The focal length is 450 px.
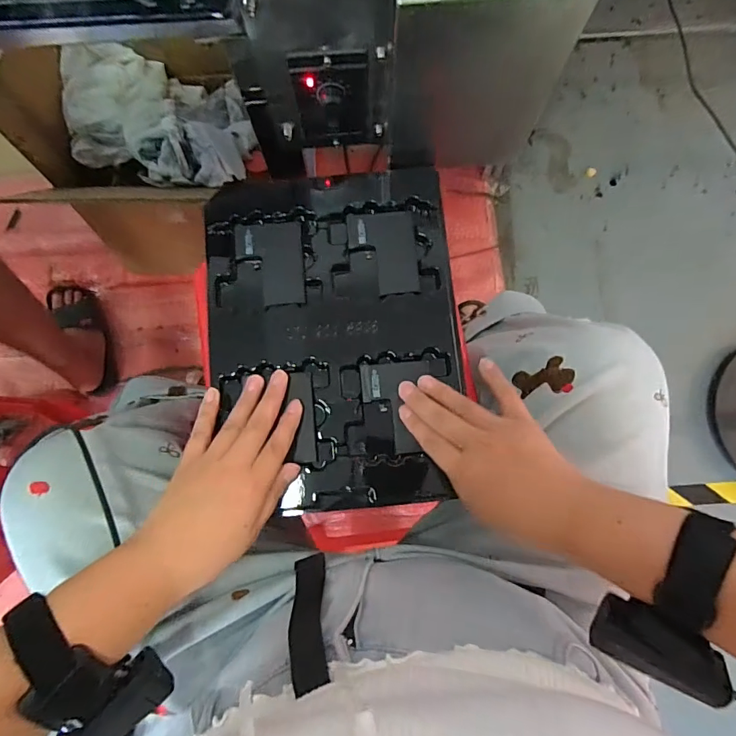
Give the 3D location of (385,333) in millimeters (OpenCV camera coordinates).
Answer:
(15, -30, 391)

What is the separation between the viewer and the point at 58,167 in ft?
2.60

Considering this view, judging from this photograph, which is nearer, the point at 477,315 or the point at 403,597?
the point at 403,597

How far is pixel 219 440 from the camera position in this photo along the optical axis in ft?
1.15

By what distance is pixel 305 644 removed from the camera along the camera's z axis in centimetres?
27.7

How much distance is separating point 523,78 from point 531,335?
0.957ft

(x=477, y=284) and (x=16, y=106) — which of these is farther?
(x=477, y=284)

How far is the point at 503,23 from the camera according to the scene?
48.2 centimetres

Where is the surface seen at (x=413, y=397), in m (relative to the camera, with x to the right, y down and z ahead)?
(0.038, 0.025, 0.375)

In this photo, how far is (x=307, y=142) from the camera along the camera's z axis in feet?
1.42

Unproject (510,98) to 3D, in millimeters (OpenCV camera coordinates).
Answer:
(165, -312, 528)

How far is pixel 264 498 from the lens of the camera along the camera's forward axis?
331 mm

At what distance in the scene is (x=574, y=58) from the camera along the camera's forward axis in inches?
46.09

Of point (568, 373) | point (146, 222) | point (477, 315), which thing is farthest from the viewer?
point (146, 222)

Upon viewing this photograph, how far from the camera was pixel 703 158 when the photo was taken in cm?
111.1

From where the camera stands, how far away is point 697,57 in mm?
1119

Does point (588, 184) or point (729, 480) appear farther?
point (588, 184)

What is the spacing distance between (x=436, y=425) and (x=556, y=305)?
0.86m

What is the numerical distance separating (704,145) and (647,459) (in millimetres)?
1113

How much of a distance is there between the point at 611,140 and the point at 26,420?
5.094 ft

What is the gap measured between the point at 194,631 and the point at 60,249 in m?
1.03

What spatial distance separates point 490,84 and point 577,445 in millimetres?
412

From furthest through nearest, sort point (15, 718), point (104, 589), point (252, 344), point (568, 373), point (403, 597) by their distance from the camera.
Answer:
point (568, 373) → point (252, 344) → point (403, 597) → point (104, 589) → point (15, 718)
